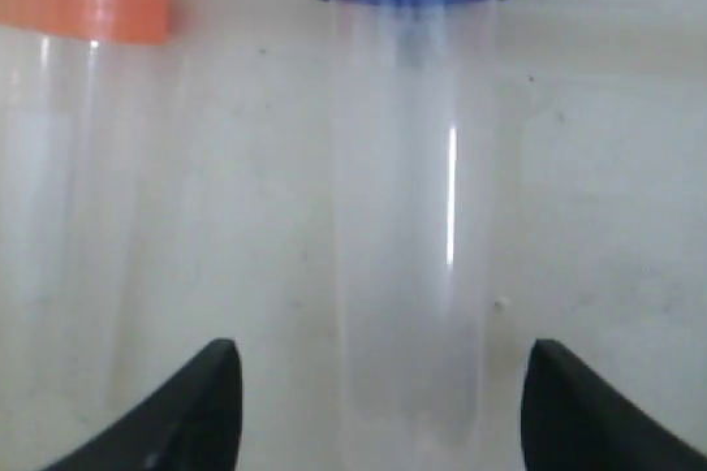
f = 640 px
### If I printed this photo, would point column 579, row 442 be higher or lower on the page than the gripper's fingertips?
Lower.

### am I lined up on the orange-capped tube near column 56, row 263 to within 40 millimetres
Nope.

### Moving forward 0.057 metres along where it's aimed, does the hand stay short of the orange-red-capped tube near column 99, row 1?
Nope.

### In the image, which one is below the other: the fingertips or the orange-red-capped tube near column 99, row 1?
The fingertips.

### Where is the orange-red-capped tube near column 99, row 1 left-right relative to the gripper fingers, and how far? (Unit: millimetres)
52 to the left

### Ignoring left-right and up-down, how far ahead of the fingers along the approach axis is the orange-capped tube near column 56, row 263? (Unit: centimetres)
3.2

